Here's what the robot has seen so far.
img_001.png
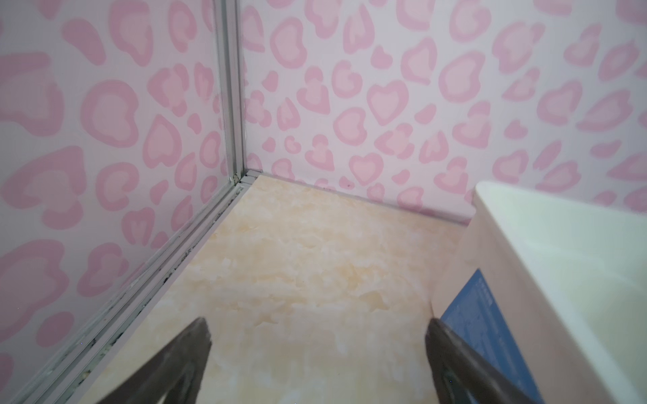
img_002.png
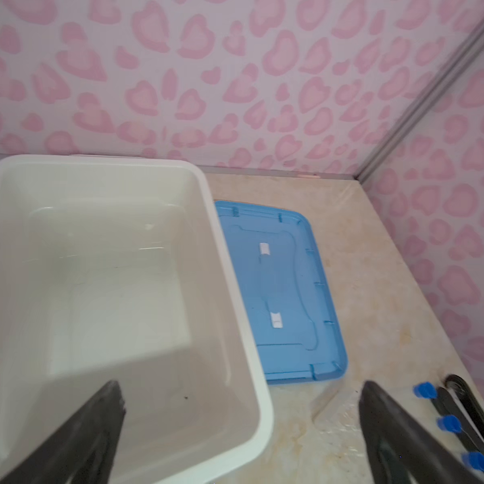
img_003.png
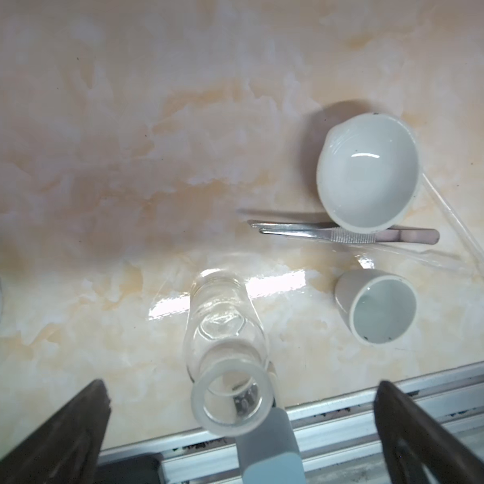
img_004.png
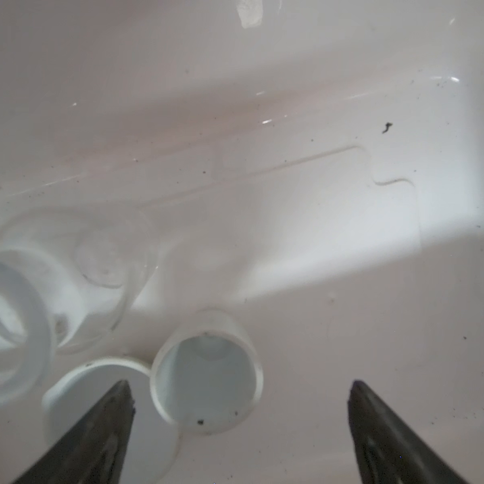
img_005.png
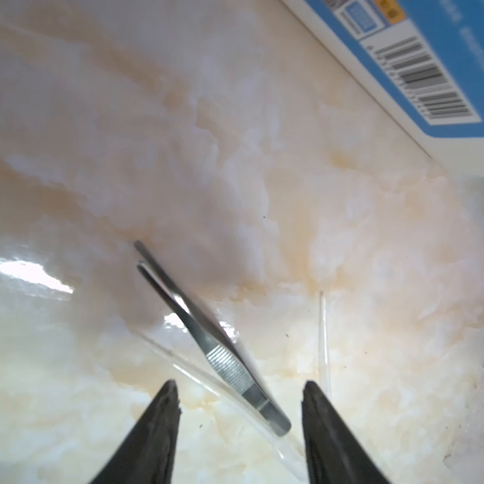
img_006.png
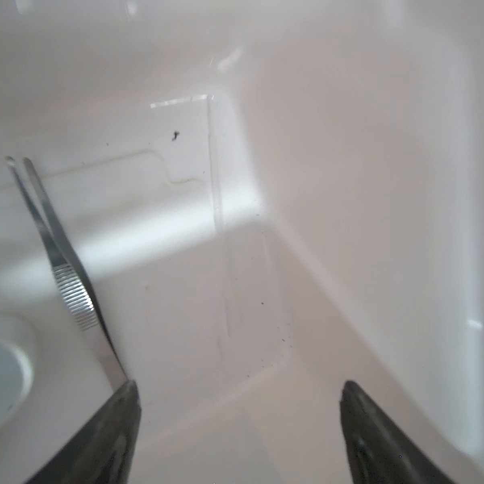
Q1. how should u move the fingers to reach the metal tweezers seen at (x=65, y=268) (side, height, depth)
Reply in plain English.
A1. Go 8.9 centimetres left, 1.1 centimetres up and 6.2 centimetres forward.

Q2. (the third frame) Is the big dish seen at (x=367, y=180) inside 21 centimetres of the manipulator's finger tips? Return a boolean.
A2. true

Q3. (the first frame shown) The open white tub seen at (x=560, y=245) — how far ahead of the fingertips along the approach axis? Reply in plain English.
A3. The open white tub seen at (x=560, y=245) is 14.5 centimetres ahead.

